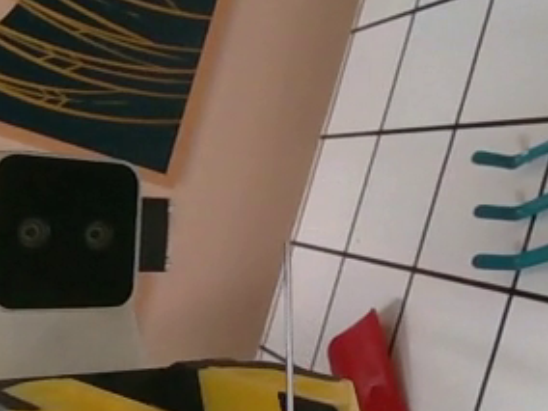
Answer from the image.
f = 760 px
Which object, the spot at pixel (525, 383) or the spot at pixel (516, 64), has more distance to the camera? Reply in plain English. The farther one is the spot at pixel (516, 64).
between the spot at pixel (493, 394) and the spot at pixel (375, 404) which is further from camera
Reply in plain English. The spot at pixel (375, 404), it's more distant.
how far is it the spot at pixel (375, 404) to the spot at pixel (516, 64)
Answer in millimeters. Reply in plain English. 234mm
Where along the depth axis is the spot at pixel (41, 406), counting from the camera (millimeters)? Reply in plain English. Around 140mm.
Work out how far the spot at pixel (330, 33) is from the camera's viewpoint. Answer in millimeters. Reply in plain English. The camera is 769mm from the spot at pixel (330, 33).
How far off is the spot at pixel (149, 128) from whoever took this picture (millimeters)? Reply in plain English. 727mm, roughly.
